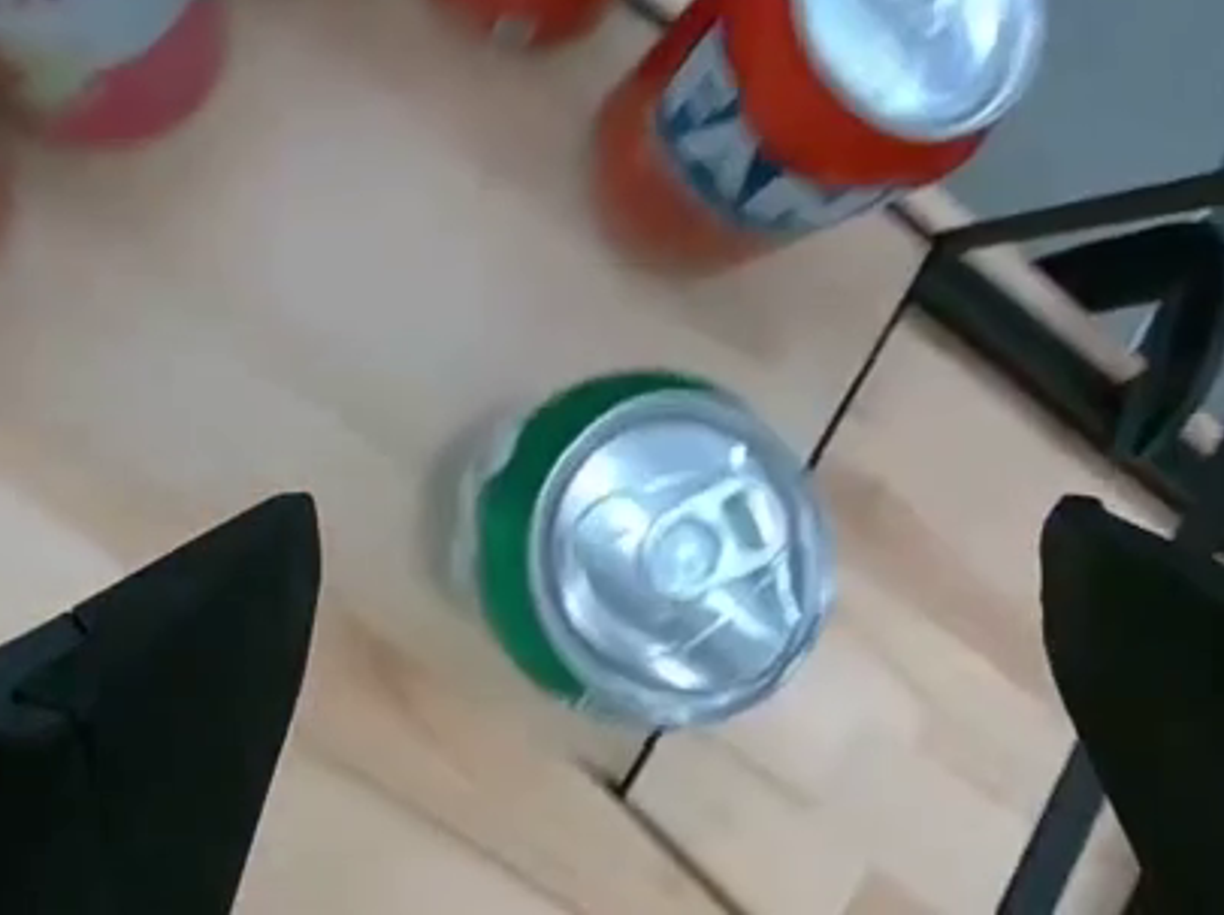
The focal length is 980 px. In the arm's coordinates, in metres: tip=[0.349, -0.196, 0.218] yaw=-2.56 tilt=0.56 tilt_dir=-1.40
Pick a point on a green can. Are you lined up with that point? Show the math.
Green can: at (645, 548)
Going straight down, the gripper lands at: (549, 533)
Error right in the picture ≈ 0.017 m
Error up in the picture ≈ -0.002 m
Picture right, in the arm's axes = (cos(yaw), sin(yaw)) = (cos(-2.56), sin(-2.56)) = (-0.836, -0.549)
Picture up, in the arm's axes = (-sin(yaw), cos(yaw)) = (0.549, -0.836)
Move = error right × picture right + error up × picture up = 0.017 × (-0.836, -0.549) + (-0.002) × (0.549, -0.836) = (-0.015, -0.008) m
Goal = tip + move = (0.349, -0.196) + (-0.015, -0.008) = (0.334, -0.204) m
Length of the move = √((-0.015)² + (-0.008)²) = 0.017 m
Lined up (within 0.02 m)? 0.017 < 0.02, so yes
